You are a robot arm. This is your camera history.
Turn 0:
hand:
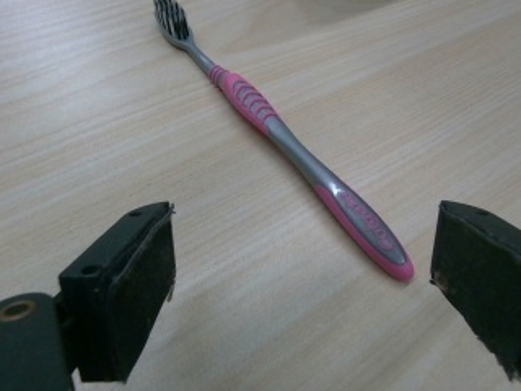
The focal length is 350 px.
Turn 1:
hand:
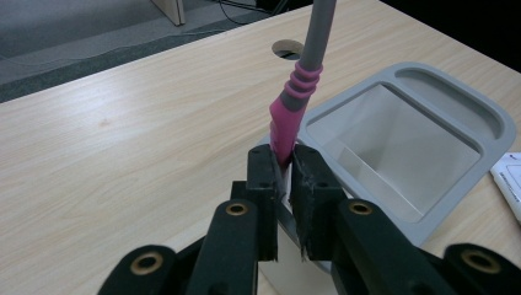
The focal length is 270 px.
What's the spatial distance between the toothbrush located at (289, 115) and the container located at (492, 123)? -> Close to 140 mm.
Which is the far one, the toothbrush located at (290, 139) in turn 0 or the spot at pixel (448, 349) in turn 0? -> I'd go with the toothbrush located at (290, 139) in turn 0.
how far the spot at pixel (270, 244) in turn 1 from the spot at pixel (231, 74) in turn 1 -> About 282 mm.
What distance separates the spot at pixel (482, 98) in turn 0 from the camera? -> That's 180 mm.
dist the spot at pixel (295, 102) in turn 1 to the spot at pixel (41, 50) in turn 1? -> Just about 1762 mm.
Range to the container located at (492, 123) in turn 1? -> About 152 mm from the camera.
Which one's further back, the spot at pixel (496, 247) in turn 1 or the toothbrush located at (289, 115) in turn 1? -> The farther one is the spot at pixel (496, 247) in turn 1.
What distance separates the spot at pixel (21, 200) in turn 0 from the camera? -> 133 mm.
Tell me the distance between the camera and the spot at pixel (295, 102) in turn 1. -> 85 mm or so.
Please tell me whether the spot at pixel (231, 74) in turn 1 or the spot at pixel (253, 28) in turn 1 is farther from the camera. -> the spot at pixel (253, 28) in turn 1
